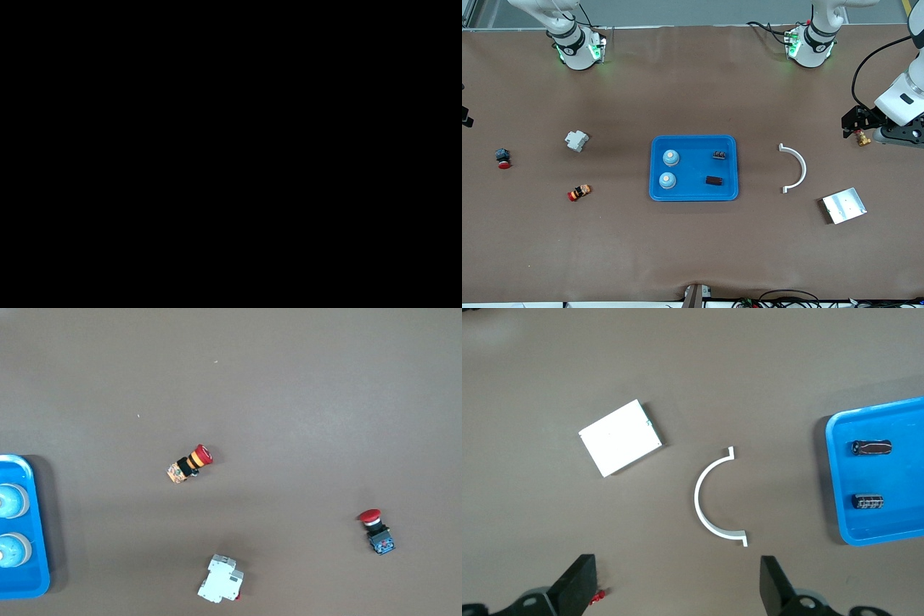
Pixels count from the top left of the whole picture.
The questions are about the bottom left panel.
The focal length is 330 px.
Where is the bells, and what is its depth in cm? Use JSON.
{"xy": [6, 501], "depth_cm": 56.5}
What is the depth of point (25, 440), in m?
0.589
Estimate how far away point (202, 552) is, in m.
0.618
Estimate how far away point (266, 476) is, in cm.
59.5
